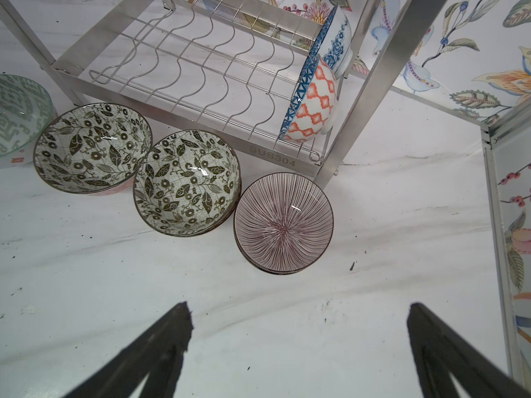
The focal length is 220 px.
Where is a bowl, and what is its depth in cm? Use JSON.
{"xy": [94, 145], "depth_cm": 30.0}
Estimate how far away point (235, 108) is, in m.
0.387
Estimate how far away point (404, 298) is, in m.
0.316
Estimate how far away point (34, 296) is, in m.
0.243
